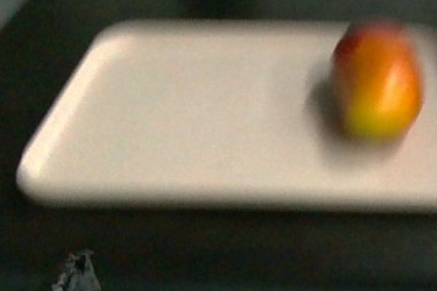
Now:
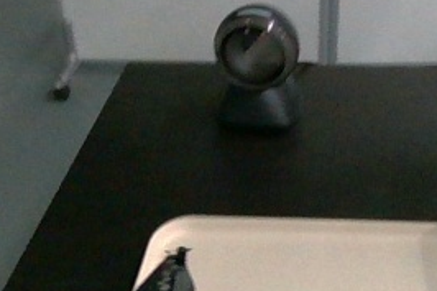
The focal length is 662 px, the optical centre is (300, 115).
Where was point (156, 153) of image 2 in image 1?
out of view
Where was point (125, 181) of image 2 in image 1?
[80, 14]
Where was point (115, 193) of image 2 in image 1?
[69, 22]
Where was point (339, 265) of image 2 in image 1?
[285, 68]
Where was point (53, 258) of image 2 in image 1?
[1, 69]
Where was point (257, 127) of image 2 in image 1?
out of view
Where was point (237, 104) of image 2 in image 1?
out of view
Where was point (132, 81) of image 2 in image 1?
out of view
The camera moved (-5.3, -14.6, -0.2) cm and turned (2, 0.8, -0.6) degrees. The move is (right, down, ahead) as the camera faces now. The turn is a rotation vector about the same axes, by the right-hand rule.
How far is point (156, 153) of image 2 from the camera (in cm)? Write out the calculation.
Match in image 1: out of view, so can't triangulate
Depth ~ 69.4 cm
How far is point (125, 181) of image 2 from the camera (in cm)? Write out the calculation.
Match in image 1: (80, 14)
Lens distortion: small
With the camera's turn undone = (80, 14) rotated by (-2, -0.8, 0.6) degrees = (72, 35)
Shift in y = 35 - 181 = -146 px
Pixels from centre = 35 - 115 = -80 px
Depth = (focal length * move down - pixels from centre * move ahead) / shift = (662 * (-14.6) - (-80) * (-0.2)) / (-146) = (-9665.2 - 16) / (-146) = -9681.2 / (-146) = 66.3 cm
